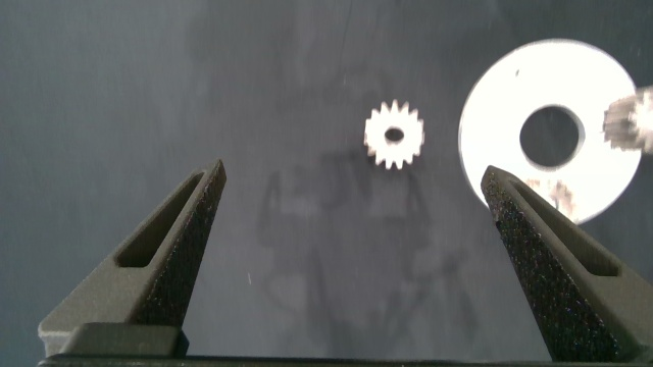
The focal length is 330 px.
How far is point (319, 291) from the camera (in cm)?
26.8
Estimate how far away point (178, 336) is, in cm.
6.2
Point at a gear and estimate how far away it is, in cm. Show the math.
Pixel: (395, 120)
Opposite edges: (394, 100), (394, 163)
Size in the image = 163 − 100 = 63 px
Actual size ≈ 4.5 cm
Distance from the camera = focal length × actual size / size in the image = 330 × 4.5 / 63 = 23.6 cm
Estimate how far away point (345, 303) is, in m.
0.269
